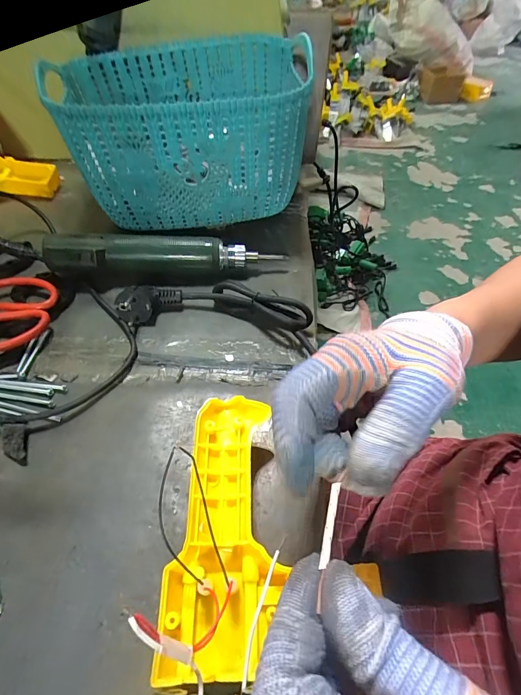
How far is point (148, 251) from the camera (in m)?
0.373
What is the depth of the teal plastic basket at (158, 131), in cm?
45.6
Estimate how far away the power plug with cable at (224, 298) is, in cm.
35.3
